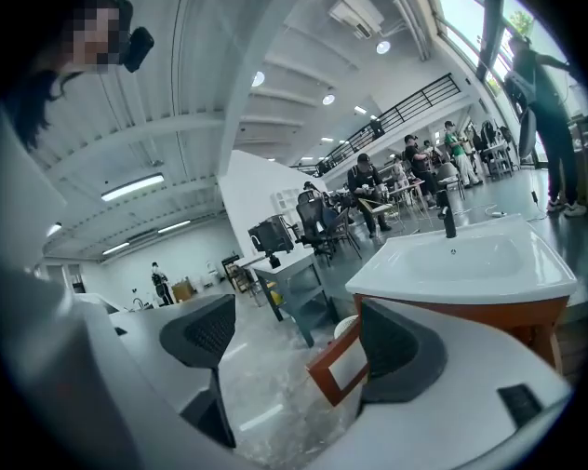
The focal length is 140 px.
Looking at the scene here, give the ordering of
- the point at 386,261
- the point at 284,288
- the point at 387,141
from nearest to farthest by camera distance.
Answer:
the point at 386,261, the point at 284,288, the point at 387,141

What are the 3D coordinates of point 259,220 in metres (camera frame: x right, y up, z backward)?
(-0.921, 0.391, -3.650)

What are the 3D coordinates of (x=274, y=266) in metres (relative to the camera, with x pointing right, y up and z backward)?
(-0.141, -0.234, -1.027)

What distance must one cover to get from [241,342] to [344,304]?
4.346 feet

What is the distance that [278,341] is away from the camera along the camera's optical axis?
1297 millimetres

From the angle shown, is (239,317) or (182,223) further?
(182,223)

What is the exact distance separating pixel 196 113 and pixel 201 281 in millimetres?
5595

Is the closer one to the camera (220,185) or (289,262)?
(289,262)

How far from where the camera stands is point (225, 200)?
2.841 metres

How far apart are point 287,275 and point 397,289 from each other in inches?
32.19

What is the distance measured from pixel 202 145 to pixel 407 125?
20.000ft

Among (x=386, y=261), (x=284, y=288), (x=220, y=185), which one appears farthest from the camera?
(x=220, y=185)

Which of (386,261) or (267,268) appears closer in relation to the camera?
(386,261)

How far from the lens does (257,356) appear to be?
114.9 centimetres

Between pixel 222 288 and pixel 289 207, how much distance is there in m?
3.505

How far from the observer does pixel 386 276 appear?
0.394 m

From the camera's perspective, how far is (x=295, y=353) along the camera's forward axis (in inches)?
42.18

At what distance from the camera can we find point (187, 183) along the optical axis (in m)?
2.733

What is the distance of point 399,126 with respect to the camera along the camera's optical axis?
11.462ft

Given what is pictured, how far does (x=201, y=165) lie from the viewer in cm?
243.9

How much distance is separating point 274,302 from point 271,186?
3412 millimetres

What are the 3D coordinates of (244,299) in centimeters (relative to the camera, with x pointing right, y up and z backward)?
(-105.6, -136.9, -278.3)

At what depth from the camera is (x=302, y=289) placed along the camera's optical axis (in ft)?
4.180
